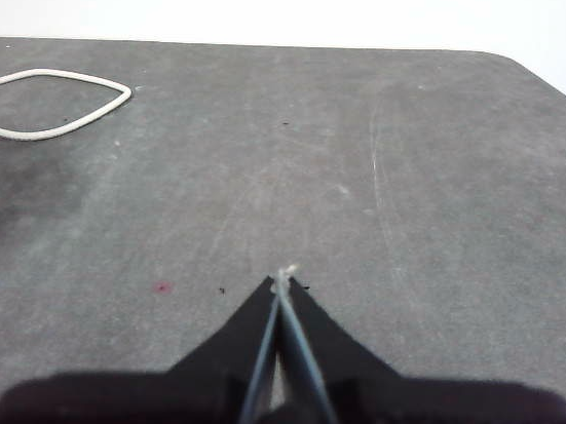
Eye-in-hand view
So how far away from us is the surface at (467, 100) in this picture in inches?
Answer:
22.7 in
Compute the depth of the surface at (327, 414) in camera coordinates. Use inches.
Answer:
2.9 in
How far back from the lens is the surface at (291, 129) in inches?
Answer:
19.1 in
